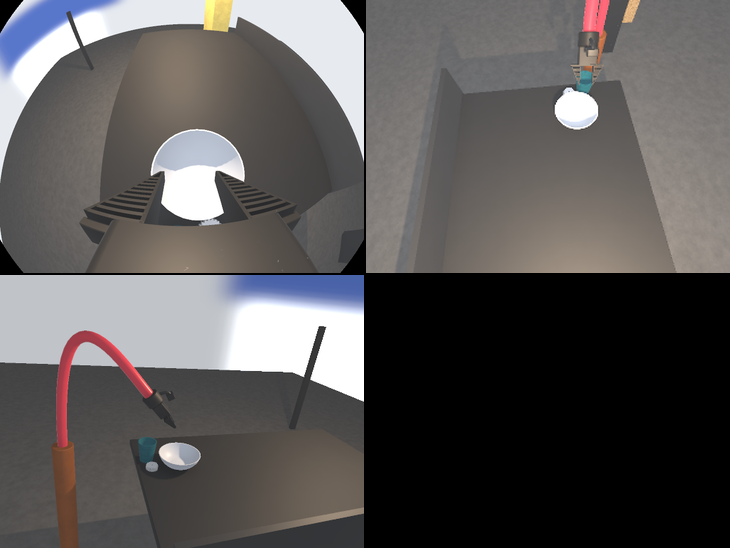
* **more distant of the bowl near x=195, y=172 / the spot at pixel x=170, y=70:** spot at pixel x=170, y=70
* **distance between the bowl near x=195, y=172 and the spot at pixel x=312, y=79 (inches):** 22.9
* **camera-to-spot at pixel x=189, y=181 distance (inches):** 10.7
* **the spot at pixel x=65, y=200 depth (inches):** 31.9
* **camera proximity the spot at pixel x=312, y=79 vs the spot at pixel x=277, y=186:** spot at pixel x=277, y=186
* **straight-line distance the spot at pixel x=170, y=70 to the spot at pixel x=191, y=72 (inches):** 3.4
* **the spot at pixel x=191, y=72 depth from viewpoint (inches):** 18.2
* **true distance the spot at pixel x=53, y=114 to the spot at pixel x=65, y=200 (inches):** 57.4
